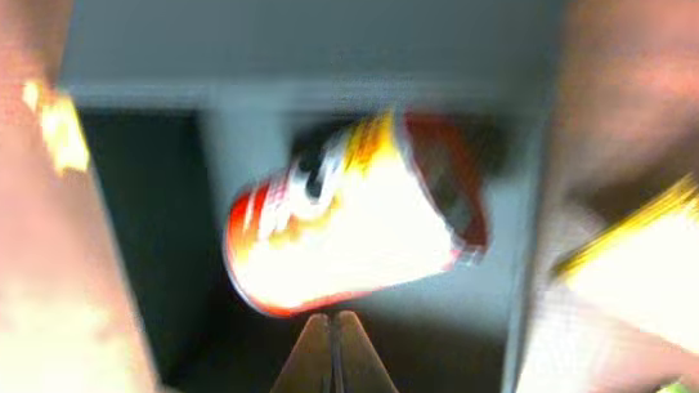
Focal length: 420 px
Q: What's the distance from my viewpoint to point 291,253?
A. 76 mm
B. 165 mm
A: B.
Q: What's the distance from my viewpoint to point 425,294?
A. 650 mm
B. 1081 mm
C. 391 mm
D. 235 mm
A: D.
Q: What's the distance from my viewpoint to point 695,38?
A. 103 mm
B. 151 mm
A: B.
Q: What's the distance from my viewpoint to the can @ 350,219?
A. 71 mm
B. 34 mm
C. 147 mm
A: C.
Q: What's the distance from my viewpoint to point 630,392?
A. 330 mm
B. 212 mm
A: B.
